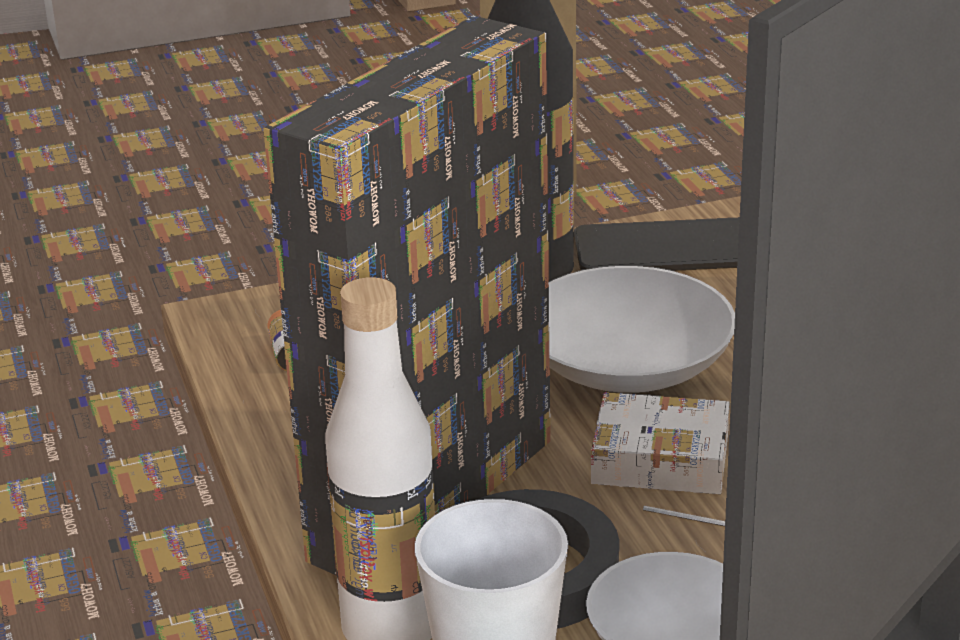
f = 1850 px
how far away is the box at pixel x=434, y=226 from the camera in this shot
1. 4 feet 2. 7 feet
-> 1
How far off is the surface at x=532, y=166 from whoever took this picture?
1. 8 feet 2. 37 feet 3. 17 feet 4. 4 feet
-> 4
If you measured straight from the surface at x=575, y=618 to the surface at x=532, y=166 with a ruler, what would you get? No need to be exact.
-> 1 foot
